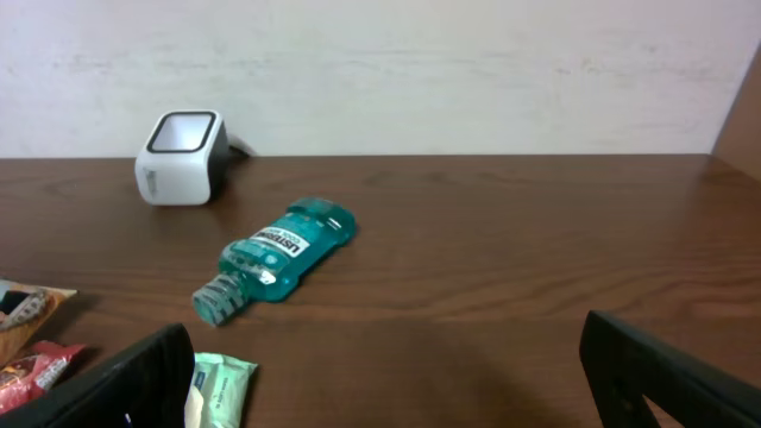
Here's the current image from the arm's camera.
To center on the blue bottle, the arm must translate left.
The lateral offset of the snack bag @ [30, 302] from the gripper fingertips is 0.26m to the left.
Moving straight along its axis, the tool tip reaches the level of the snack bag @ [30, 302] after 0.16m.
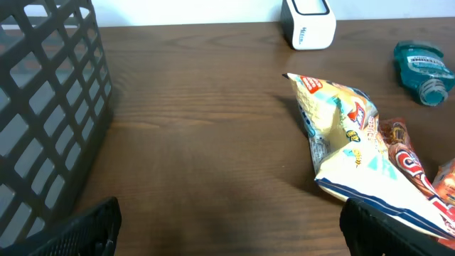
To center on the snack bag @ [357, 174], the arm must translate right.
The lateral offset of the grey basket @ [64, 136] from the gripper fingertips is 0.15m to the left.
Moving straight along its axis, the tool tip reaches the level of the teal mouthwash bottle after 0.29m.
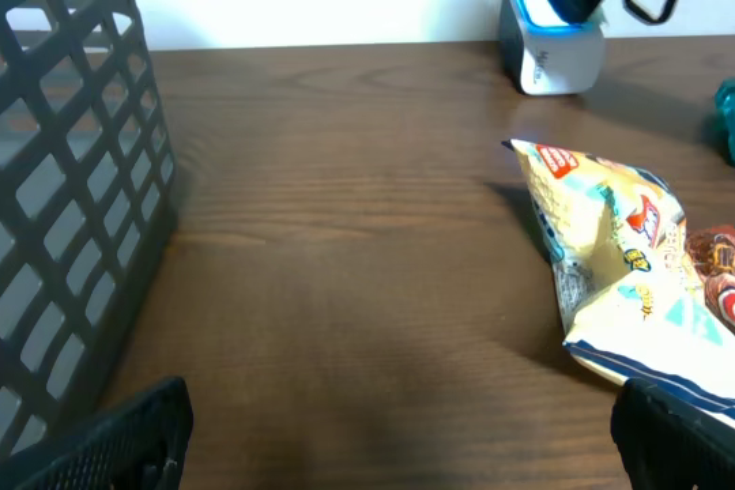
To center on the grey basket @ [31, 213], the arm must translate left.
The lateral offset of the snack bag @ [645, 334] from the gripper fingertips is 0.10m to the right.
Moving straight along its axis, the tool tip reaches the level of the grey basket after 0.08m.
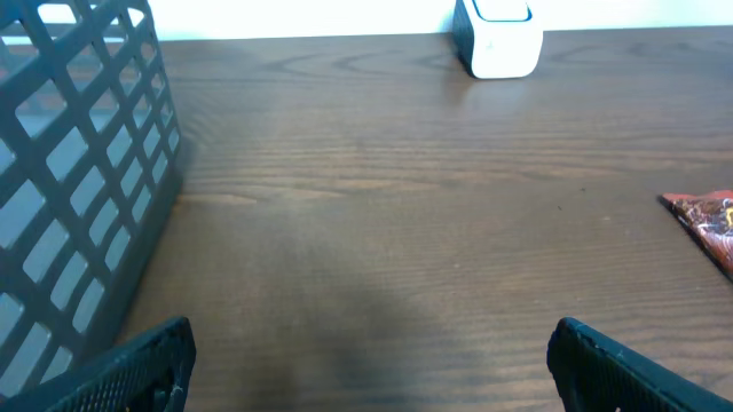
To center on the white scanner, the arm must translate right.
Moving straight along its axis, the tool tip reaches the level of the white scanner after 0.40m.
